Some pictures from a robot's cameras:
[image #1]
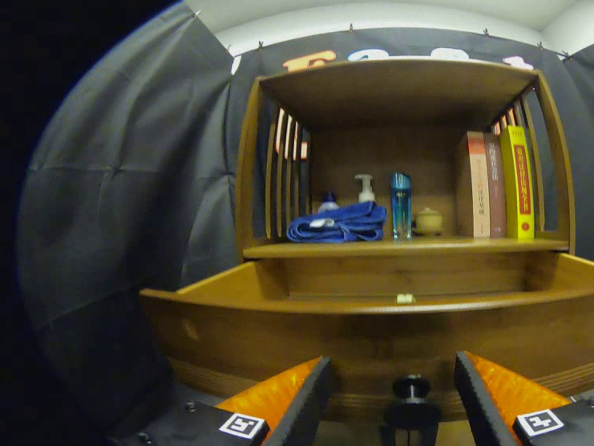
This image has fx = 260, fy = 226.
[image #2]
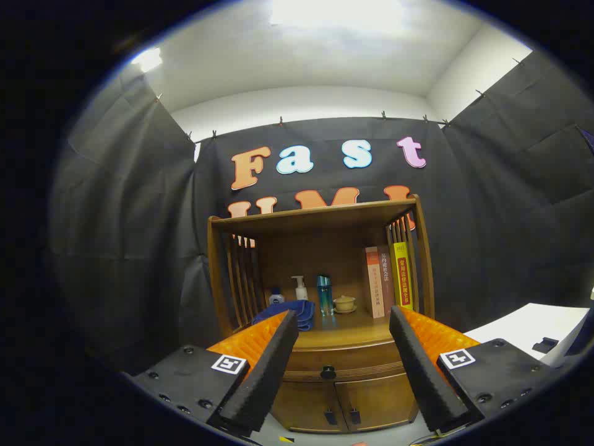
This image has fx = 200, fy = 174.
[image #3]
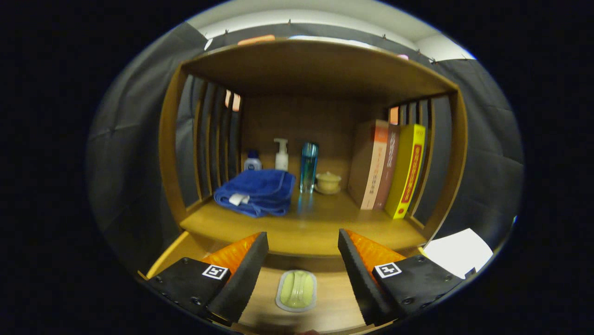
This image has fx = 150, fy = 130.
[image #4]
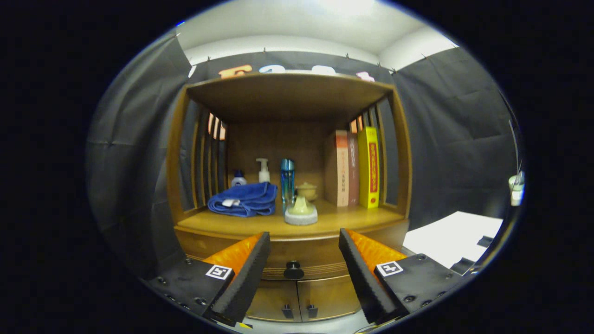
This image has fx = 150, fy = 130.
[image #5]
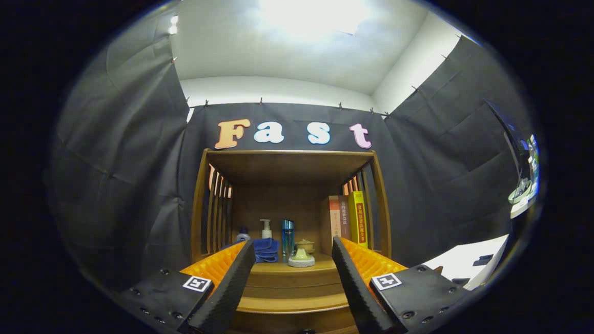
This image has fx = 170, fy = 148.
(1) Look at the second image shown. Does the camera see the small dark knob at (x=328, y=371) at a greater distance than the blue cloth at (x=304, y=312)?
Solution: Nope.
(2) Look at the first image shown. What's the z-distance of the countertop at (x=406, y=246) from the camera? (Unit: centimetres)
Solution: Somewhere near 36.6 centimetres.
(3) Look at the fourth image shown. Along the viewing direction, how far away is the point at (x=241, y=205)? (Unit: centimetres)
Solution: Looks like 36.3 centimetres.
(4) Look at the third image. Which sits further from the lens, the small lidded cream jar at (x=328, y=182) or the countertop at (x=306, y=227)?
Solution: The small lidded cream jar sits farther back.
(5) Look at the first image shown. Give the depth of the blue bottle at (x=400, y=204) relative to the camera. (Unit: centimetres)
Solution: 63.5 centimetres or so.
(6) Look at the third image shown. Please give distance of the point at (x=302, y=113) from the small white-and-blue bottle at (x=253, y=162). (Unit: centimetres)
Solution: Looks like 25.8 centimetres.
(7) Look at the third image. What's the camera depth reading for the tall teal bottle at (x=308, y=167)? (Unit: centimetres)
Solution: 49.0 centimetres from the camera.
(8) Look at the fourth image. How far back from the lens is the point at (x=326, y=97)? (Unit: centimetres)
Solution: About 39.8 centimetres from the camera.
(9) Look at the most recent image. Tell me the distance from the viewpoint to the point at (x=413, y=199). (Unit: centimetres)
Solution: Looks like 94.5 centimetres.
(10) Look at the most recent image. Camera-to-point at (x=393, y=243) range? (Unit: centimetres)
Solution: It's about 91.8 centimetres away.
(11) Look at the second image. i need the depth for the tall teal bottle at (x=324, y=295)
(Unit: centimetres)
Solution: Maybe 71.8 centimetres.
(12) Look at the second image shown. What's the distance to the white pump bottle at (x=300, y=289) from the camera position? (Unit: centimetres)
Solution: Roughly 75.9 centimetres.
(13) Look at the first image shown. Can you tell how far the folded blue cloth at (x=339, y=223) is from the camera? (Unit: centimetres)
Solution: Somewhere near 49.6 centimetres.
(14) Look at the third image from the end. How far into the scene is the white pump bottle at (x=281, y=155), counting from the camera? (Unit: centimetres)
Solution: Depth: 50.4 centimetres.
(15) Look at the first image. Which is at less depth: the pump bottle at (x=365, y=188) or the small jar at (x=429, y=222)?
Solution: Pretty sure it's the small jar.
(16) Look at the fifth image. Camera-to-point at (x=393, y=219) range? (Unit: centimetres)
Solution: About 98.6 centimetres.
